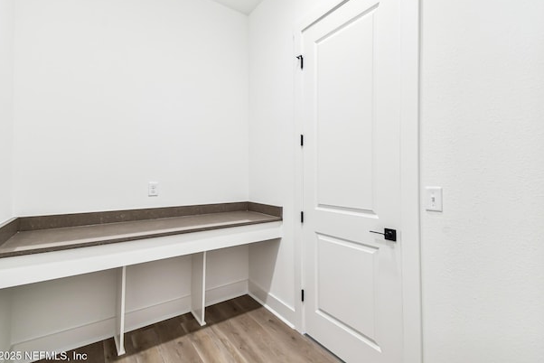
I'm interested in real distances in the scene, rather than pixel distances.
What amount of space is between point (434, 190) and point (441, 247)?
270mm

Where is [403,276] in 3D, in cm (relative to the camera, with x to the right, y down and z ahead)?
(68, 49, 132)

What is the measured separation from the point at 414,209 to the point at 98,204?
7.06 ft

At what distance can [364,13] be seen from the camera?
1.50 meters

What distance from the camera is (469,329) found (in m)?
1.10

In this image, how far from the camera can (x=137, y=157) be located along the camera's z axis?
2.14 meters

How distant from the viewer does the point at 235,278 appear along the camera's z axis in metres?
2.65

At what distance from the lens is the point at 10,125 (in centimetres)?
165

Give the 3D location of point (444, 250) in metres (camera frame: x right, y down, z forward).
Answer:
(0.80, 0.32, 1.17)

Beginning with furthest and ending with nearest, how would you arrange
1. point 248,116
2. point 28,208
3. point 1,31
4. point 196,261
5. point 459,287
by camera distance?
point 248,116 > point 196,261 > point 28,208 > point 1,31 > point 459,287

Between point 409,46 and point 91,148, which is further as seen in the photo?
point 91,148

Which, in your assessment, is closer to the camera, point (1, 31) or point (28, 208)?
point (1, 31)

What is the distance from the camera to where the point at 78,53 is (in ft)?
6.21

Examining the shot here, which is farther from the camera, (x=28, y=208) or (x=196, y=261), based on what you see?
(x=196, y=261)

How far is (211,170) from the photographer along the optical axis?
2.53 m

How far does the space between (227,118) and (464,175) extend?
82.0 inches

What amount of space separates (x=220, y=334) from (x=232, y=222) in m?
0.86

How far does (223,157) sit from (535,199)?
224cm

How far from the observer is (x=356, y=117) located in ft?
5.15

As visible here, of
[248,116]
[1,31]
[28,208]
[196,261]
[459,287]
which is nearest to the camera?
[459,287]

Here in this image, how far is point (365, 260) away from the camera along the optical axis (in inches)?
60.3

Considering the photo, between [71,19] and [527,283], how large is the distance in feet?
9.86

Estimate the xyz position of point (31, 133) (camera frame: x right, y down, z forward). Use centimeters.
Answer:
(-162, -33, 175)
